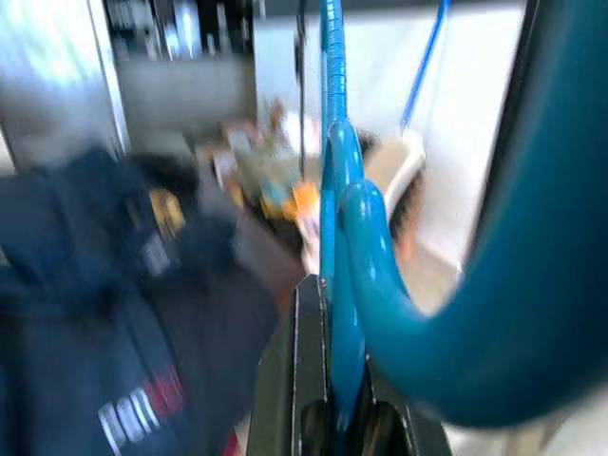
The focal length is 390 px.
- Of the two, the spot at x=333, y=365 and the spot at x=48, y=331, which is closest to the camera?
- The spot at x=333, y=365
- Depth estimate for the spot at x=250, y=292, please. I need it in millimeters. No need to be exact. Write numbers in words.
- Four hundred three millimetres
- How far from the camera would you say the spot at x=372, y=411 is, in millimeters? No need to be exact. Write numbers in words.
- Sixty-four millimetres
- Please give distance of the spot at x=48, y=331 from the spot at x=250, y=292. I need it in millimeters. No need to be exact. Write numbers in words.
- One hundred eighty-one millimetres
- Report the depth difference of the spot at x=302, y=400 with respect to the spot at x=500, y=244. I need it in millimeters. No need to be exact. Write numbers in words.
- Twenty millimetres
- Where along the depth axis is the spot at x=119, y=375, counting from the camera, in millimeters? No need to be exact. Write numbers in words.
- Two hundred seventy-four millimetres
